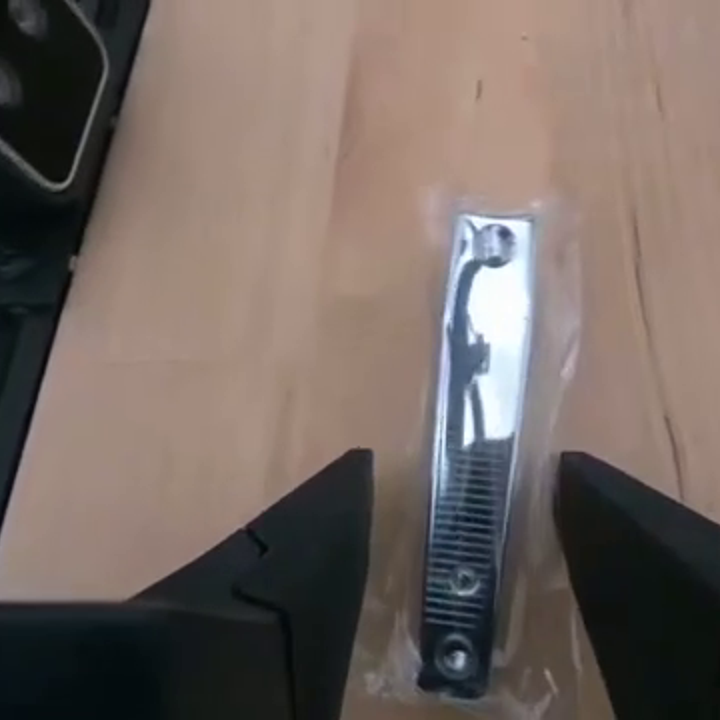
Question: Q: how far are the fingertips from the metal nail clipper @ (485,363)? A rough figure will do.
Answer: The fingertips are 0.02 m from the metal nail clipper @ (485,363).

